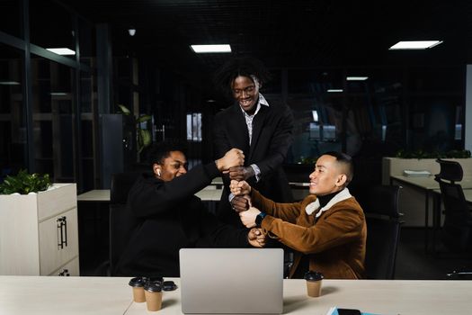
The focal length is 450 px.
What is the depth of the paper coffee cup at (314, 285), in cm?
147.8
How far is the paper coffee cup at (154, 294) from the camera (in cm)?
134.1
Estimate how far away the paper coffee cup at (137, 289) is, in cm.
140.8
